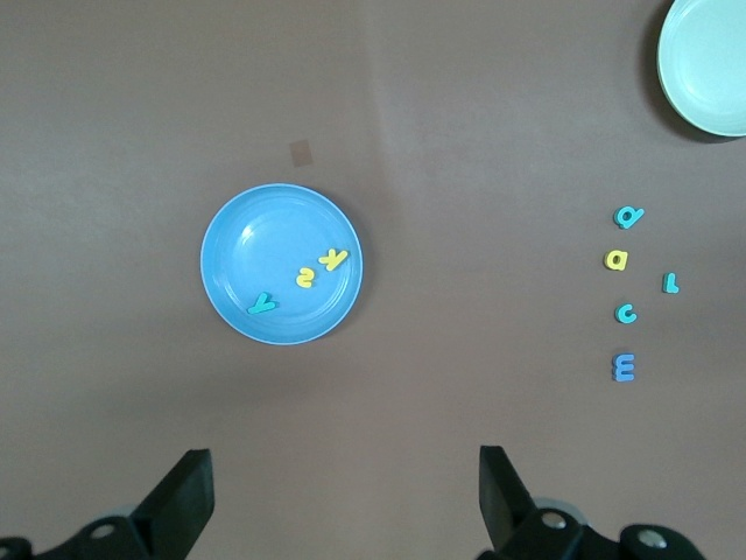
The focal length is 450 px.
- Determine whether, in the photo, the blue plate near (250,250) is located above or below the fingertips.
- Above.
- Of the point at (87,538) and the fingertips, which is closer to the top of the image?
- The fingertips.
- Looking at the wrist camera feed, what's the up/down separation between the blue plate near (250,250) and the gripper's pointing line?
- 7.0cm up.
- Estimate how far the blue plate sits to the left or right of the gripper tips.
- 14.9cm left.
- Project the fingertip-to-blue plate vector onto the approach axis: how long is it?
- 40.9cm.
